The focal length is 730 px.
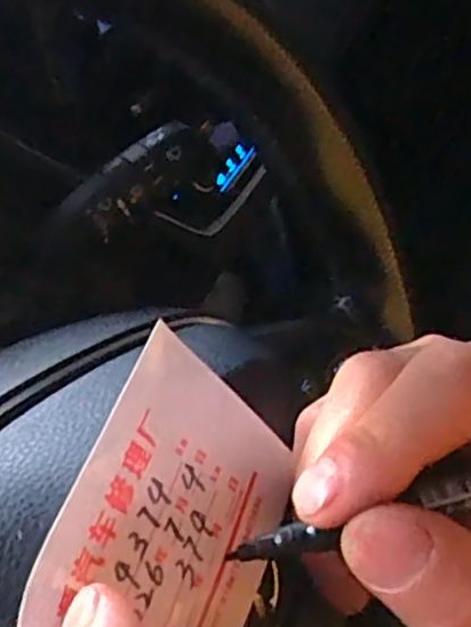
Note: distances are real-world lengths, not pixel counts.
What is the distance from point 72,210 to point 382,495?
0.693ft

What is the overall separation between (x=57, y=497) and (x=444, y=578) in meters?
0.084

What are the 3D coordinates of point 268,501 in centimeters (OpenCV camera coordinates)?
(0.9, 5.1, 19.6)

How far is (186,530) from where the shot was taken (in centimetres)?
17.4

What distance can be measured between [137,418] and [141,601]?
41 mm

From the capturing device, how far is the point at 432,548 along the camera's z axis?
0.504ft

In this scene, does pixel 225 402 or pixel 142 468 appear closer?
pixel 142 468

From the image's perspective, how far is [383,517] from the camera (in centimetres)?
15.6

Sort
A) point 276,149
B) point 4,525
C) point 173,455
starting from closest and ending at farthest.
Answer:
point 4,525 → point 173,455 → point 276,149

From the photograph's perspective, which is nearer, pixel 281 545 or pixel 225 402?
pixel 281 545

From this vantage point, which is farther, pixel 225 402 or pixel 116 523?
pixel 225 402

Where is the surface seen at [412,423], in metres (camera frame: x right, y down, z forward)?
(0.038, 0.024, 0.160)

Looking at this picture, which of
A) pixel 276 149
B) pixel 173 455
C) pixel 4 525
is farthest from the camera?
pixel 276 149

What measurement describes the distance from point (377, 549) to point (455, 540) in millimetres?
16

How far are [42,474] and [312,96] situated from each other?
0.177 metres

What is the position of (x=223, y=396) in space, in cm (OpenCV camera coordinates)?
(-0.3, 2.2, 19.1)

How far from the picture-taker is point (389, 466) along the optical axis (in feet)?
0.522

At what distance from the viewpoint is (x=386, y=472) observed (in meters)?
0.159

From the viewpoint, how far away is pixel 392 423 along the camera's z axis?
0.162 metres

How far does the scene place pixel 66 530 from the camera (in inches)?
5.96

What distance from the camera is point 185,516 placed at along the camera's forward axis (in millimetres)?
174

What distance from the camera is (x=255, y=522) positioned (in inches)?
7.57

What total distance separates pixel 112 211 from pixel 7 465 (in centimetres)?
17.9
